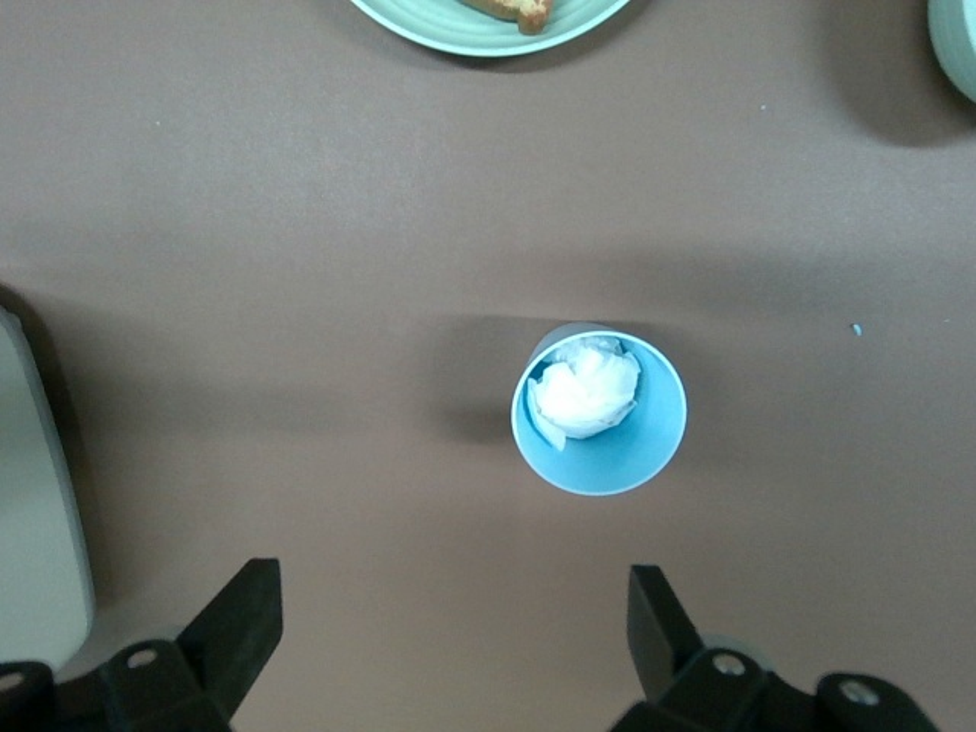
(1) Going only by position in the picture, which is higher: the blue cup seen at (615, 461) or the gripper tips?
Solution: the blue cup seen at (615, 461)
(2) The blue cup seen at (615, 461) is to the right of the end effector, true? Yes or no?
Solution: yes
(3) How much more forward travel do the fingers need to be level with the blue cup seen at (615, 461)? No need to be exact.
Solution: 13 centimetres
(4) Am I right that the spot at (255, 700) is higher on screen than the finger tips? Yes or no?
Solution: no
